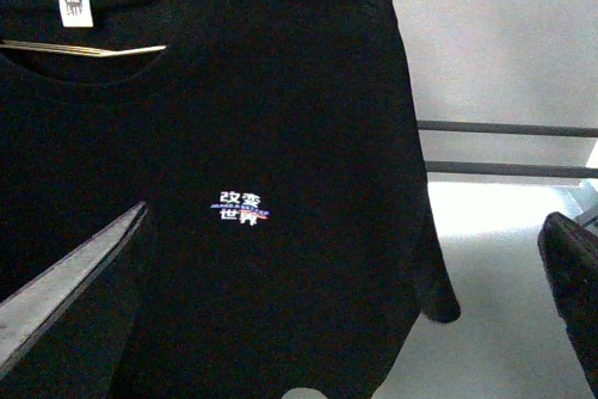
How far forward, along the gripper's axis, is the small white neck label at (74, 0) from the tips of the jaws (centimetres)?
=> 20.7 centimetres
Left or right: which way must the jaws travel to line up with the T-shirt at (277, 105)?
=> Left
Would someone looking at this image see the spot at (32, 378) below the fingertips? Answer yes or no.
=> Yes
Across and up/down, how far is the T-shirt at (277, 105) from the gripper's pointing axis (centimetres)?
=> Left by 2.4 centimetres / down by 7.4 centimetres
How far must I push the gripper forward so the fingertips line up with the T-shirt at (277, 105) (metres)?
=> 0.203 metres
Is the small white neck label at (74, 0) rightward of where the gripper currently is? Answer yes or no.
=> No
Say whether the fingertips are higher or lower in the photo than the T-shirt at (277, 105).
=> Lower
